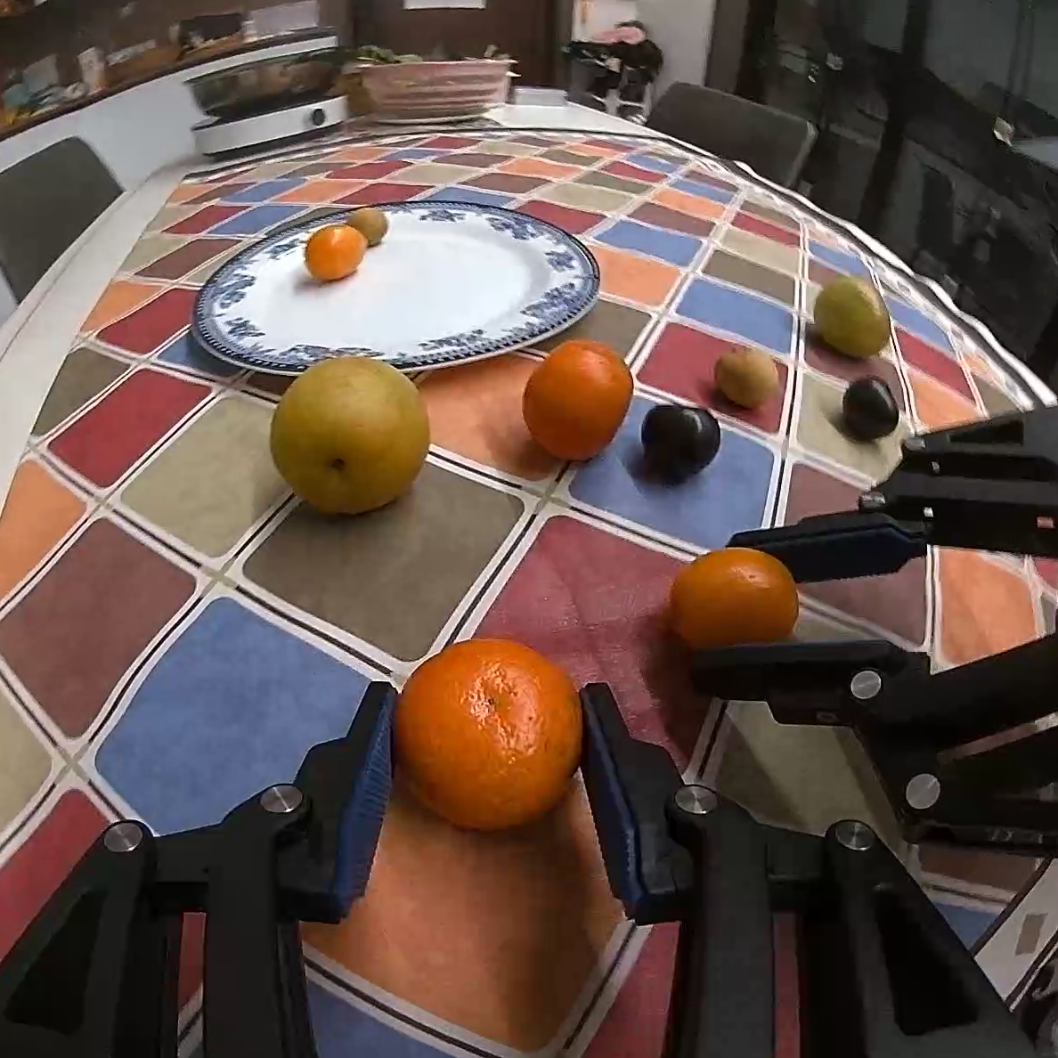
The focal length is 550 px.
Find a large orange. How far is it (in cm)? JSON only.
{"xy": [489, 732], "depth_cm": 9.7}
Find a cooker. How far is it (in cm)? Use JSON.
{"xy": [270, 118], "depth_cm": 52.4}
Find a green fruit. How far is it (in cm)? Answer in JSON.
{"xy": [850, 315], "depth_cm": 22.7}
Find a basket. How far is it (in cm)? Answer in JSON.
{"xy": [431, 88], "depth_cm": 55.7}
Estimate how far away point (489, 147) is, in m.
0.505
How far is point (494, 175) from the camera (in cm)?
41.7
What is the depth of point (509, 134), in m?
0.569
